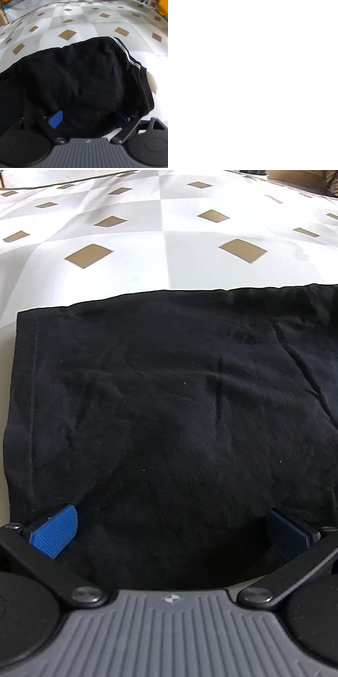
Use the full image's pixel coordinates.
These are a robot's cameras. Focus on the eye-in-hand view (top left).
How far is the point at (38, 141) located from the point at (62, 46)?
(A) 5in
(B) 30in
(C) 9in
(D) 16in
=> C
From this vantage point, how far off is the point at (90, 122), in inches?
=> 5in.
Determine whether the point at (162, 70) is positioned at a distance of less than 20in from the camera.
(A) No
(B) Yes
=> B
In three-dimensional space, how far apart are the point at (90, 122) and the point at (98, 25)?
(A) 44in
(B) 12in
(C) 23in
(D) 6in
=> B
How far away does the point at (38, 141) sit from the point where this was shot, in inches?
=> 2in.
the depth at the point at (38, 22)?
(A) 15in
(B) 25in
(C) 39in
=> A
